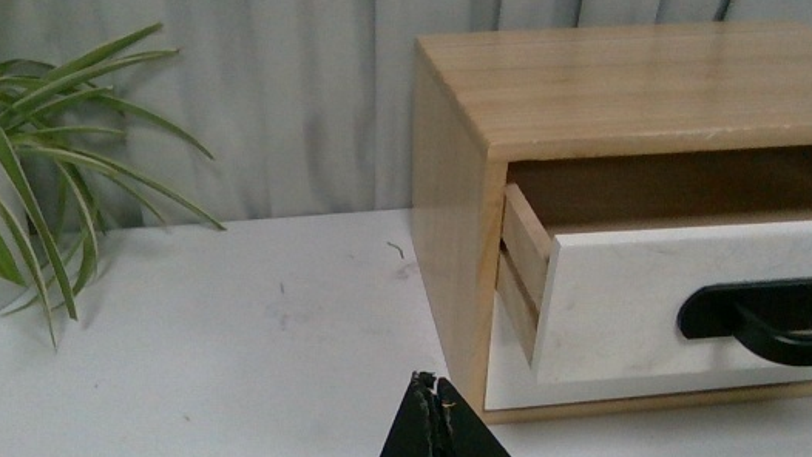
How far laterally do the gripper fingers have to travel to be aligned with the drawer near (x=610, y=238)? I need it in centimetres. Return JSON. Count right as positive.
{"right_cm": 9.8}
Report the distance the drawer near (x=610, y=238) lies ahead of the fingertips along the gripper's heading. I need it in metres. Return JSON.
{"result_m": 0.149}
